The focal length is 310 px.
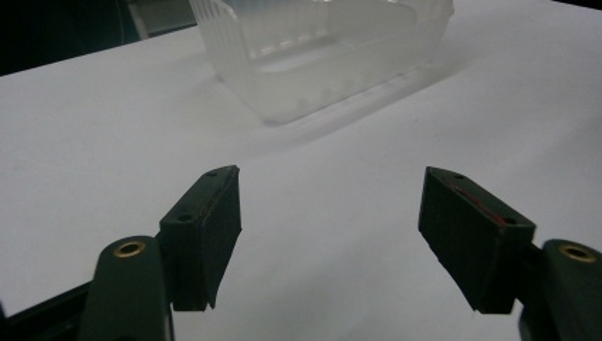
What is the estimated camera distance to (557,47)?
0.353 meters

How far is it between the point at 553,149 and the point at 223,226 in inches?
10.35

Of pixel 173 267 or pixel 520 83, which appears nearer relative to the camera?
pixel 173 267

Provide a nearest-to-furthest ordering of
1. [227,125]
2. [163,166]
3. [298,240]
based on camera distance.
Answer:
[298,240]
[163,166]
[227,125]

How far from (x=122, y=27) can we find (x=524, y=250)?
6.287ft

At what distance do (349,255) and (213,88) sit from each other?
0.709 feet

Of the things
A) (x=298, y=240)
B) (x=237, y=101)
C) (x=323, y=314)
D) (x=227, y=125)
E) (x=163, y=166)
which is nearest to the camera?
(x=323, y=314)

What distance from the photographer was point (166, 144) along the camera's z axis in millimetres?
249

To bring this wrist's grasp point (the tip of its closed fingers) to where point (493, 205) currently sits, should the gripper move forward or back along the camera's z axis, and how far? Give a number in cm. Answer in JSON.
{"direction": "back", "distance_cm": 3.8}

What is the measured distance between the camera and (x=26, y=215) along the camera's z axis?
8.03 inches

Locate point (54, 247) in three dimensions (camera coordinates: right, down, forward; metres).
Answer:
(-0.150, 0.047, 0.186)

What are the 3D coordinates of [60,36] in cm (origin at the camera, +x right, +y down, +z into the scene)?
(-100.6, -56.2, 127.6)

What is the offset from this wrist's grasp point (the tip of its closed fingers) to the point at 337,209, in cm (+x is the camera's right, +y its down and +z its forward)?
(1.4, 1.8, 8.7)

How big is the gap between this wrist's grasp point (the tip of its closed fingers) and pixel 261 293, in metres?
0.082

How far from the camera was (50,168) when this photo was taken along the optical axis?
0.770ft

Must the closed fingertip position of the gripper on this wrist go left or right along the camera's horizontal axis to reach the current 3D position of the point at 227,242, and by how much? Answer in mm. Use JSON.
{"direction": "left", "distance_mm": 31}

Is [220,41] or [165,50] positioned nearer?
[220,41]

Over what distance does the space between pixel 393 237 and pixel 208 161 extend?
0.144 m

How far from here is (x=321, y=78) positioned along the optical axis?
0.248m

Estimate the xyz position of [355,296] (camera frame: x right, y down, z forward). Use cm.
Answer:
(2.8, 6.6, 16.1)

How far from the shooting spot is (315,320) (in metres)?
0.153

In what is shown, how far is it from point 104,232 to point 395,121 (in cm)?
23.0

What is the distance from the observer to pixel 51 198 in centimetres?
21.4

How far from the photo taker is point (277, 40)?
350 mm

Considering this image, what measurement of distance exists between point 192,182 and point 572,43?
44.7 centimetres

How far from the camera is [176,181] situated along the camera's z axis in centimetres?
22.1

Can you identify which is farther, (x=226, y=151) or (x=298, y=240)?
(x=226, y=151)
